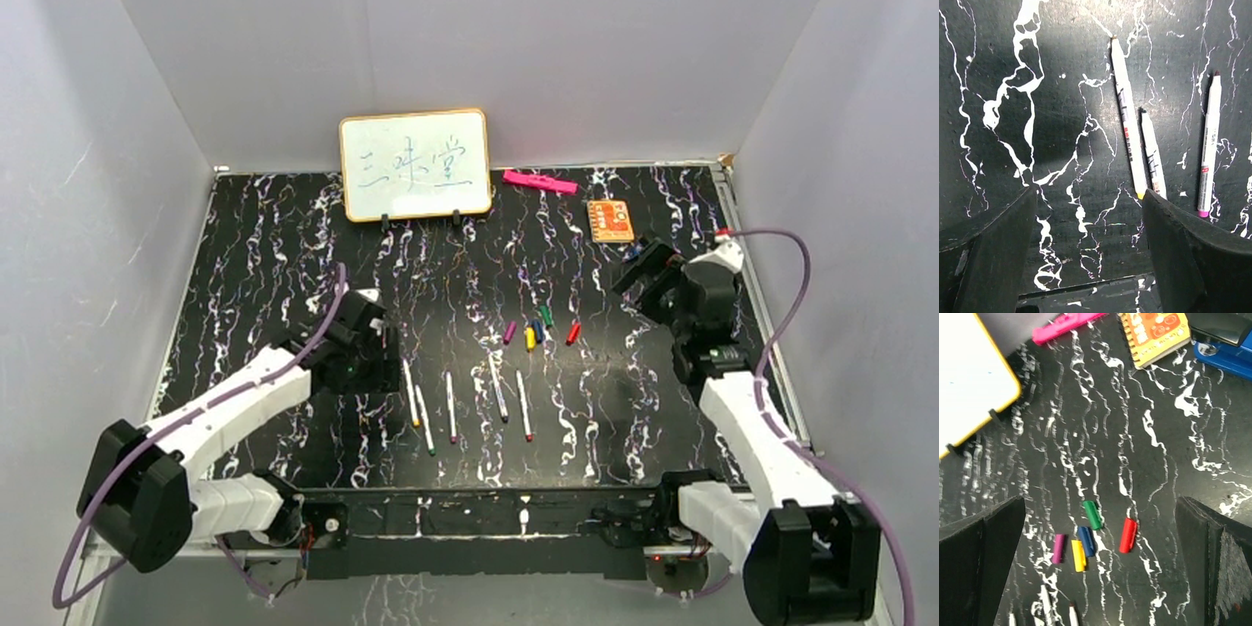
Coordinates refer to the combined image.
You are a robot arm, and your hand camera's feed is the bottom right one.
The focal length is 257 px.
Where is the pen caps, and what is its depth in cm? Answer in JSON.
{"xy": [1087, 541], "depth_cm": 33.9}
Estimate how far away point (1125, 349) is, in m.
0.372
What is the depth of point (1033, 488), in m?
0.425
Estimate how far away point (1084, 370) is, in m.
0.411
